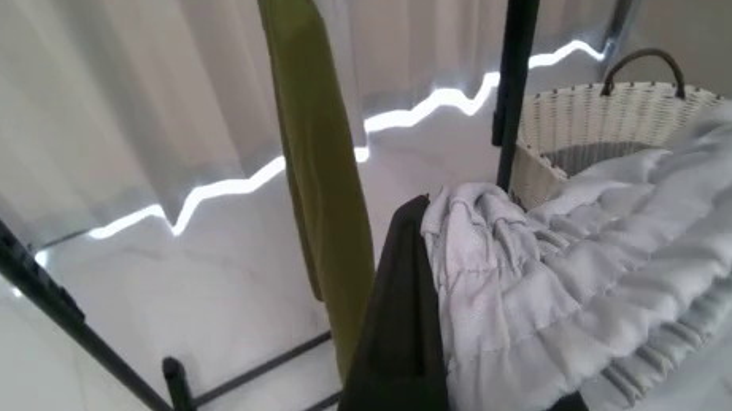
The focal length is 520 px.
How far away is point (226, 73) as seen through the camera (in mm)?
1322

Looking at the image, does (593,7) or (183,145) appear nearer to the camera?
(183,145)

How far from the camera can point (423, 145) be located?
1.60 meters

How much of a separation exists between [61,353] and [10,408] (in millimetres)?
141

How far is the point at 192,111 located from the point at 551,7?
117.7 centimetres

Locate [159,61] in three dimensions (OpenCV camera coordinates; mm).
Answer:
(-474, -331, 1227)

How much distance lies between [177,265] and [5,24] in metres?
0.63

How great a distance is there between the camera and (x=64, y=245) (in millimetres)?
1400

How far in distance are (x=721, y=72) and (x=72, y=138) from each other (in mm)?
1698

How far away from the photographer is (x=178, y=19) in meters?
1.19

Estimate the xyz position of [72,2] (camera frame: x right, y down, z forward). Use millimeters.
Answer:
(-584, -404, 1069)

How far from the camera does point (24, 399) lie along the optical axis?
112.0cm

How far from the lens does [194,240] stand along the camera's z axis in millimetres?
1403

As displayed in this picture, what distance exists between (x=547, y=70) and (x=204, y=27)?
118.5cm

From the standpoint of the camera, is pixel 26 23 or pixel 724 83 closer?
pixel 26 23

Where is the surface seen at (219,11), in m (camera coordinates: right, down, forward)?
(-0.334, -0.445, 1.226)

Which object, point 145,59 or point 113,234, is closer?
point 145,59

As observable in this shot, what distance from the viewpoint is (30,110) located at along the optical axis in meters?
1.16

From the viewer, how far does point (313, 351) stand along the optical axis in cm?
114.5

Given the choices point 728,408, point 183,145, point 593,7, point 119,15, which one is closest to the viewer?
point 728,408

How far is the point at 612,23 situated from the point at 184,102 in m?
1.44

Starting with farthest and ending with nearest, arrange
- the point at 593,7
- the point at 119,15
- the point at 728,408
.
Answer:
the point at 593,7, the point at 119,15, the point at 728,408

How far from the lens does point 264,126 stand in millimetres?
1475
